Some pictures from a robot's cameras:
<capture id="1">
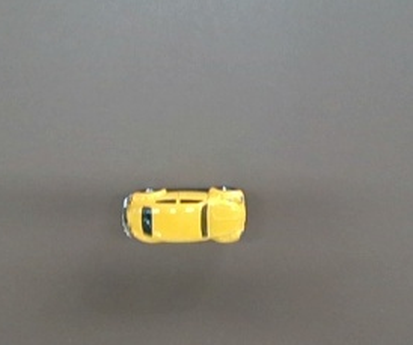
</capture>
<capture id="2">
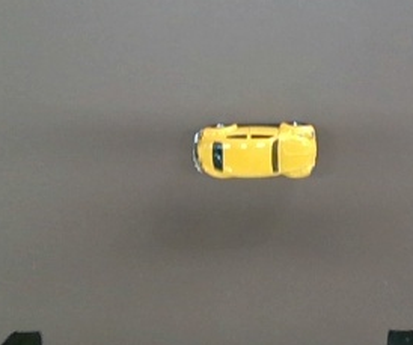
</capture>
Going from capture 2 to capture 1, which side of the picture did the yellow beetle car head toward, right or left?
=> left
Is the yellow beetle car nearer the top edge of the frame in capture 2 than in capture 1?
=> yes
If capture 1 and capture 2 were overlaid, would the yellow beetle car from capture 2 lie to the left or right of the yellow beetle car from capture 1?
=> right
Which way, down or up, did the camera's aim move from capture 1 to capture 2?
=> down
